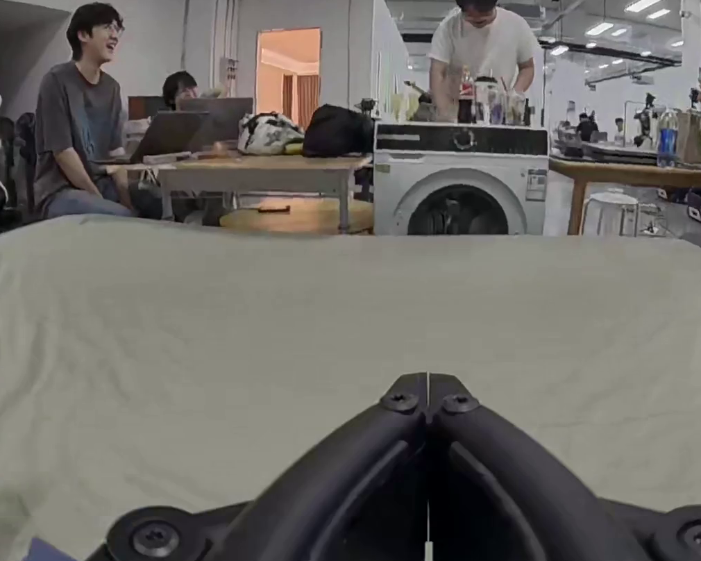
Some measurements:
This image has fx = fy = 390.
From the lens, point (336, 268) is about 0.8 metres away.
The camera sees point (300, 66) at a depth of 6.0 metres.
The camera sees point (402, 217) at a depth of 1.3 metres.
